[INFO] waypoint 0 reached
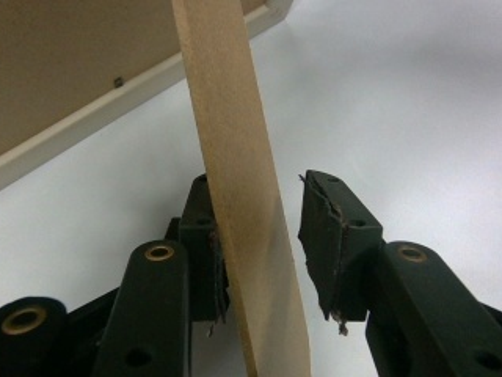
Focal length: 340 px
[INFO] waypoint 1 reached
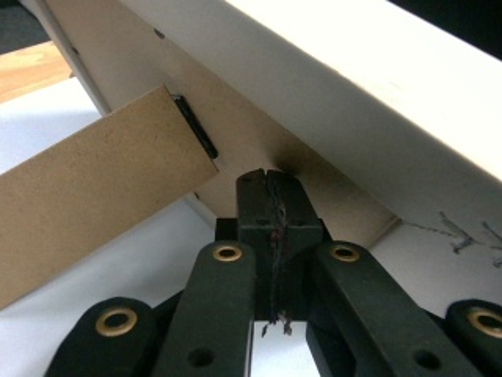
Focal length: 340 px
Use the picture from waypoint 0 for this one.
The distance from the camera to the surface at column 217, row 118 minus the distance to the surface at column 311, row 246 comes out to -2 centimeters.
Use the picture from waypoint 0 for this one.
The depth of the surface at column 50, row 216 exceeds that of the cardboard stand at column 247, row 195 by 9 centimeters.
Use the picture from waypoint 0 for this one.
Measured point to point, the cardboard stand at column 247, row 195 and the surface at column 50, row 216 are 13 centimeters apart.
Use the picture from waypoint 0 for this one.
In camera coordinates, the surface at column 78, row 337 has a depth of 6 centimeters.
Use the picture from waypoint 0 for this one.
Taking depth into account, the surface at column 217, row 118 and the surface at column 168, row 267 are 3 centimeters apart.
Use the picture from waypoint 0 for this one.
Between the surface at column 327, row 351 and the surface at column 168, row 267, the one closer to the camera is the surface at column 168, row 267.
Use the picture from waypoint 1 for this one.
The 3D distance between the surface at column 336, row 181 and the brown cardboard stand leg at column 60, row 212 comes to 13 centimeters.
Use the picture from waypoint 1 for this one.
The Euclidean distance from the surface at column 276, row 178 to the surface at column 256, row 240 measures 3 centimeters.
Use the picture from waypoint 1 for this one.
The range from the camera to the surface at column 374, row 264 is 7 centimeters.
